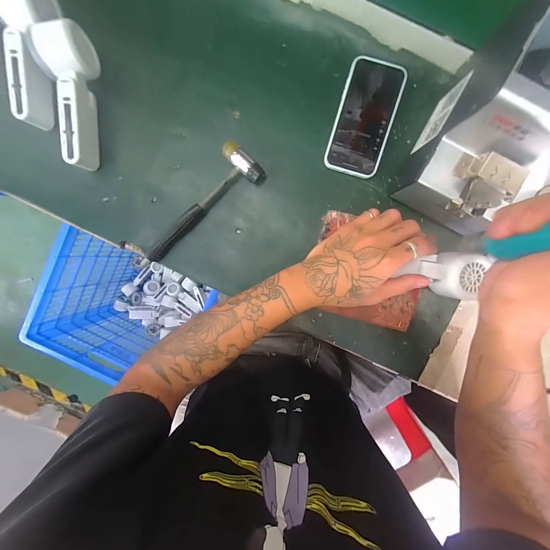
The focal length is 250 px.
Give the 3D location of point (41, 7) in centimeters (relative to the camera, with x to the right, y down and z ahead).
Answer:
(-29.6, -34.0, 31.3)

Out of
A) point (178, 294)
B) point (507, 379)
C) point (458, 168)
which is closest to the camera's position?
point (507, 379)

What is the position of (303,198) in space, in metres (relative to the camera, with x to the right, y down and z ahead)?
(0.042, -0.110, 0.356)

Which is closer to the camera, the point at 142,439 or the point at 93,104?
the point at 142,439

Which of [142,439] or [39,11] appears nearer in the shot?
[142,439]

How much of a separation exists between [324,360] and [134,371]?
0.340 metres

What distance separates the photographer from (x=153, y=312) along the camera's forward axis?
1.054 metres

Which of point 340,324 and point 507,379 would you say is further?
point 340,324

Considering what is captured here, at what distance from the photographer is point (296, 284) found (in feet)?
0.938

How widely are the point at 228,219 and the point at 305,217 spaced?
0.113 metres

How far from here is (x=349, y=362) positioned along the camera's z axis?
1.713ft

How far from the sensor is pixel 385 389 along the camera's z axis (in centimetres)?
50.9

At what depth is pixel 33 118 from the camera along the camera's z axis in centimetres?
33.0

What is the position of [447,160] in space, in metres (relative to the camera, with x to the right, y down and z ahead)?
(0.189, -0.125, 0.271)

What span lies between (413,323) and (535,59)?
31.9 centimetres

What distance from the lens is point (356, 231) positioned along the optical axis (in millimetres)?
277

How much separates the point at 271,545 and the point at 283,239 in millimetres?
312

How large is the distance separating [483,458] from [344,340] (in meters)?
0.190

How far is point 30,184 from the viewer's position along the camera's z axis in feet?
1.254

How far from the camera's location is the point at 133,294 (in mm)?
1076

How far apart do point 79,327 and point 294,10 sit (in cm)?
103.0

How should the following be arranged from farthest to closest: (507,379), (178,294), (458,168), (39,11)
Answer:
(178,294), (39,11), (458,168), (507,379)

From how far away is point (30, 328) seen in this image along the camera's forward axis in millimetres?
724
